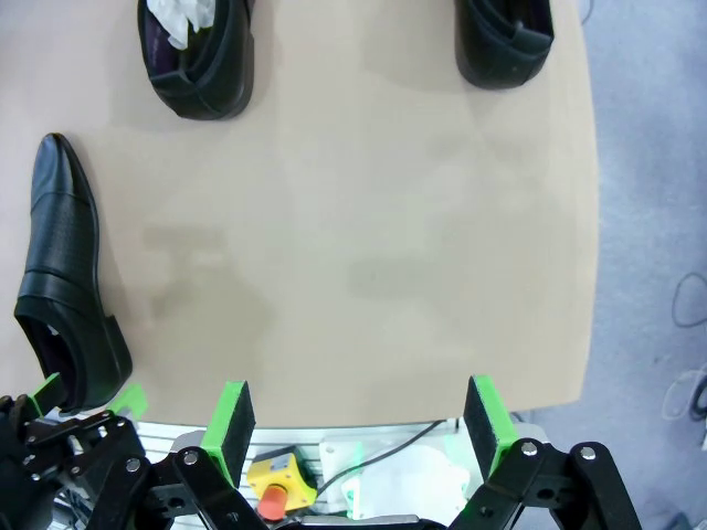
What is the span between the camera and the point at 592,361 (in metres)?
1.295

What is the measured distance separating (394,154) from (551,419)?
1434 mm

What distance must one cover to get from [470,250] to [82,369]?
358 millimetres

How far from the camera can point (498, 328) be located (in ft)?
1.155

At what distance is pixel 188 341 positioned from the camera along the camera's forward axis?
1.209 feet

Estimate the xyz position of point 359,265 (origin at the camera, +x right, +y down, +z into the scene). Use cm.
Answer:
(0.6, -0.7, 34.4)

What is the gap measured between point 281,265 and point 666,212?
1.490 metres

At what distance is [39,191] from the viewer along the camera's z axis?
30.5 cm

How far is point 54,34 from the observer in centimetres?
29.7

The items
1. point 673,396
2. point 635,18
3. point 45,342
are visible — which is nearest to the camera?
point 45,342

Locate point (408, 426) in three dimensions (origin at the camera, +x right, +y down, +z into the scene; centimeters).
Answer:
(7.6, 20.8, 51.7)

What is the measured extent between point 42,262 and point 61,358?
10.0 centimetres

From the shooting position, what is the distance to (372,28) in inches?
11.69

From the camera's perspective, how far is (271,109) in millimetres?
317

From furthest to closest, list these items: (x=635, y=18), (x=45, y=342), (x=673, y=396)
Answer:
1. (x=673, y=396)
2. (x=635, y=18)
3. (x=45, y=342)

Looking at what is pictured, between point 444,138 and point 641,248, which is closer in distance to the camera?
point 444,138

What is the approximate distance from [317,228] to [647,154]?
139.4 centimetres

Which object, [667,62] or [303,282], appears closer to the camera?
[303,282]

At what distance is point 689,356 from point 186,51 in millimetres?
1971

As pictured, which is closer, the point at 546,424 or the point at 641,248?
the point at 641,248

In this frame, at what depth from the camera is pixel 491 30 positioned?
0.219 metres

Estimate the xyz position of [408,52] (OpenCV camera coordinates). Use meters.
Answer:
(0.047, -0.185, 0.301)

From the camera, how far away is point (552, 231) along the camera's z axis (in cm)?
33.0
